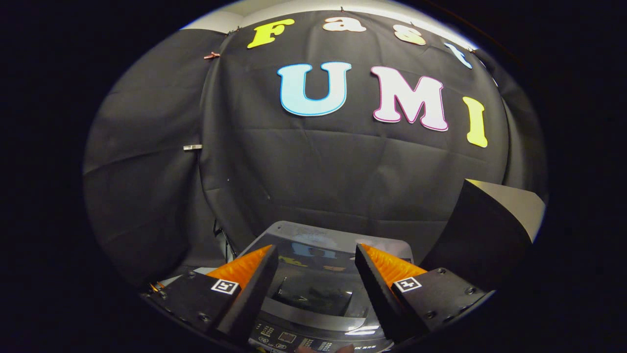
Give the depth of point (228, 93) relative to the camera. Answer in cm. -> 62.8 centimetres
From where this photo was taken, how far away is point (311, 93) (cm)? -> 57.7 centimetres
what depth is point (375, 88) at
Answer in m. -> 0.525 metres
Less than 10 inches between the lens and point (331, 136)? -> no
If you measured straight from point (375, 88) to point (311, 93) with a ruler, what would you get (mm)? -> 272 millimetres
